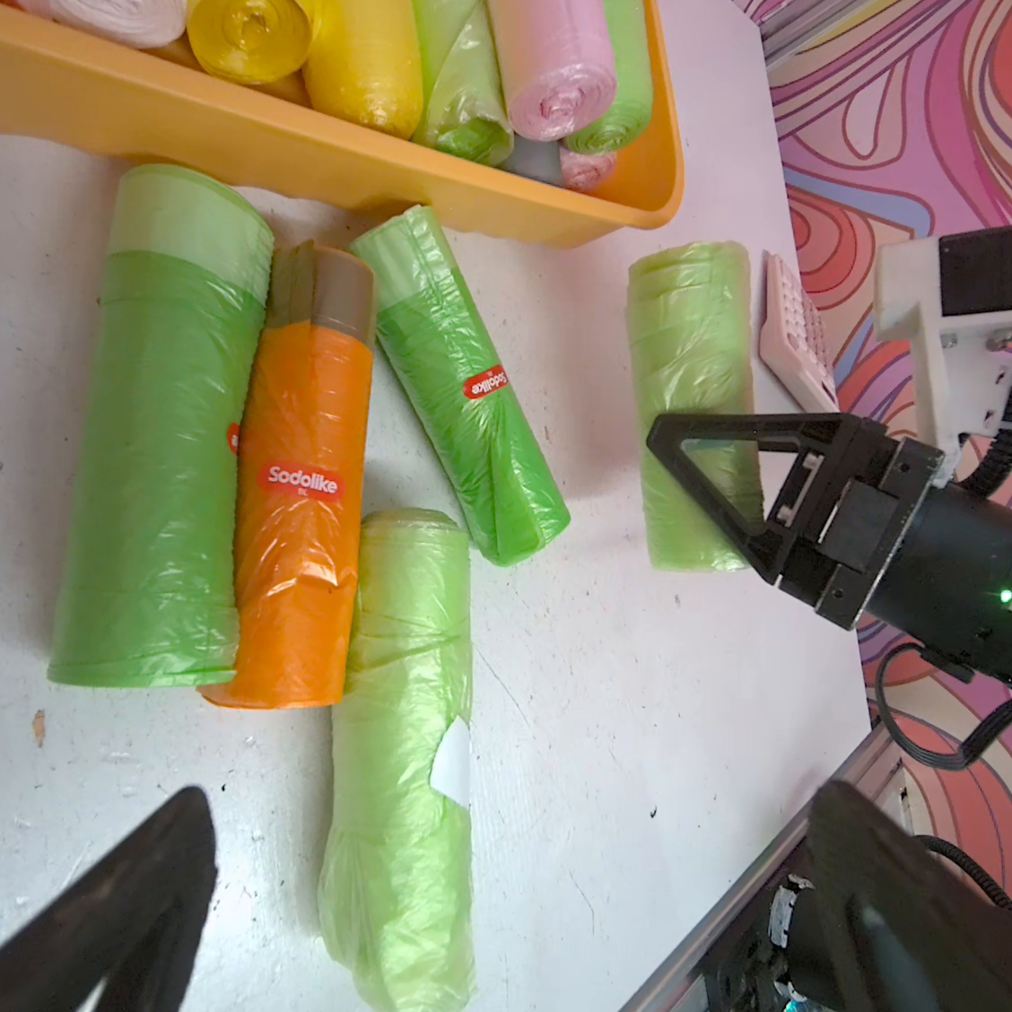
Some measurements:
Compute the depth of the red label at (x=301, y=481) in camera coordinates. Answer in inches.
7.7 in
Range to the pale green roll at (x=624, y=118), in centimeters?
28.9 cm
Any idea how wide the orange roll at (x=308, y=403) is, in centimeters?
4.0 cm
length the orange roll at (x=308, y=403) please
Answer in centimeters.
14.5 cm
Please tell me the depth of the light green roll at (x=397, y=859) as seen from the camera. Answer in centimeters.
19.7 cm
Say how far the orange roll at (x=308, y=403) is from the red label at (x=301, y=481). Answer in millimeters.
25 mm
